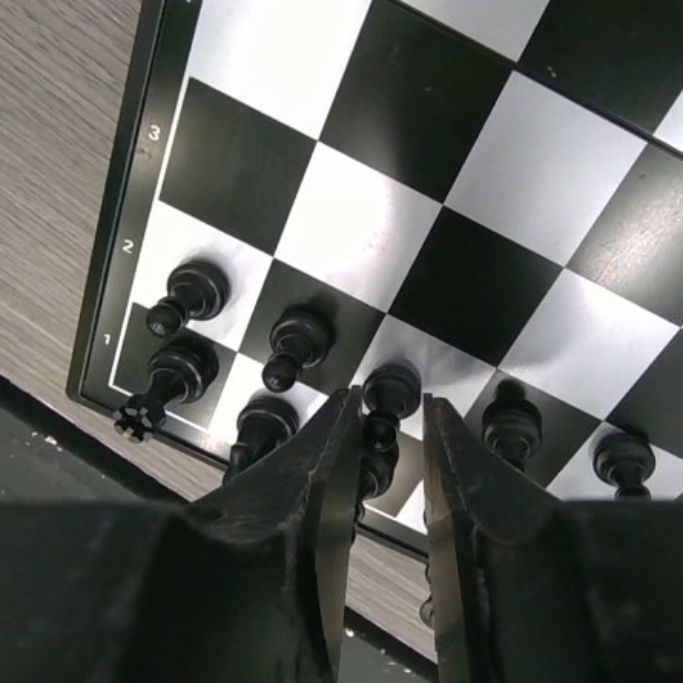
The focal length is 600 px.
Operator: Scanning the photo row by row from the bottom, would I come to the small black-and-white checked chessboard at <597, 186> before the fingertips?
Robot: No.
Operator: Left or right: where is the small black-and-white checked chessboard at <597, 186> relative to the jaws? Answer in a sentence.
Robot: The lateral correction needed for the small black-and-white checked chessboard at <597, 186> is to the right.
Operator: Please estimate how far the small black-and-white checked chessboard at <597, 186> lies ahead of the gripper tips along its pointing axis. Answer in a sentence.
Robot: To be level with the small black-and-white checked chessboard at <597, 186>, the gripper must still advance 1.0 in.
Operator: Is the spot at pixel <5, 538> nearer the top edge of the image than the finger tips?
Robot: No.
